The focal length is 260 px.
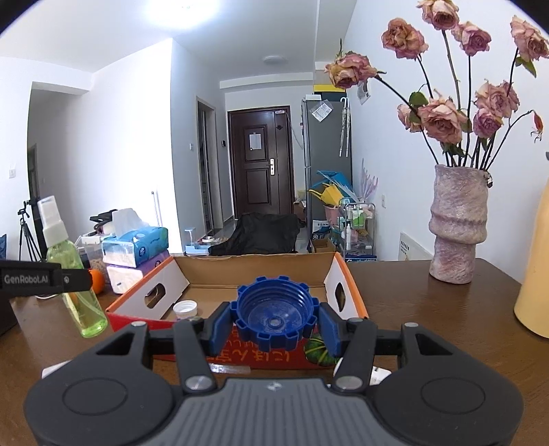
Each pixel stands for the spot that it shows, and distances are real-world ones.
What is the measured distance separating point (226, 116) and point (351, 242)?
373.6 centimetres

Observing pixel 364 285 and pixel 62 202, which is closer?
pixel 364 285

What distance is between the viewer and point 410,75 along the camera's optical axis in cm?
97.3

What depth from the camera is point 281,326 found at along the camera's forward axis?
0.138 meters

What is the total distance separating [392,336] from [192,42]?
360.8cm

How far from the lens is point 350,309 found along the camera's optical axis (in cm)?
30.9

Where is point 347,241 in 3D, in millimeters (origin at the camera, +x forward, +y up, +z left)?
(2017, 52, -576)

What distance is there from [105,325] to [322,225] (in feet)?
9.147

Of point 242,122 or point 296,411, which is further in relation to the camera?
point 242,122

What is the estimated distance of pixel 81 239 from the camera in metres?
0.500

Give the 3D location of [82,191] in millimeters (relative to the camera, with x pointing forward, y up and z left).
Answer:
(2736, 774, 2674)

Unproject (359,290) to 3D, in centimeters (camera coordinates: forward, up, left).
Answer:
(46.8, -8.1, -16.0)

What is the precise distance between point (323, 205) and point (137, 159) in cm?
227.8

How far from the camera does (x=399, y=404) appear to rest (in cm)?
4.5

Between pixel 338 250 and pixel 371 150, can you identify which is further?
pixel 338 250

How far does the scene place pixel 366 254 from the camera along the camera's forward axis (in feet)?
6.562

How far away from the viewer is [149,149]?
8.205 ft

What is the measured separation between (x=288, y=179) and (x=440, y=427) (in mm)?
4787

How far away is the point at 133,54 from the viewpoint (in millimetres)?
2129

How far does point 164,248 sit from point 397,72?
5.025 ft

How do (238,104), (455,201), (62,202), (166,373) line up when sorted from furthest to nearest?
(238,104) > (62,202) > (455,201) > (166,373)

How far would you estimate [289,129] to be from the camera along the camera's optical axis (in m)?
4.359

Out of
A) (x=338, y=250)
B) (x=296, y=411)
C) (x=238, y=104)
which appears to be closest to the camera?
(x=296, y=411)
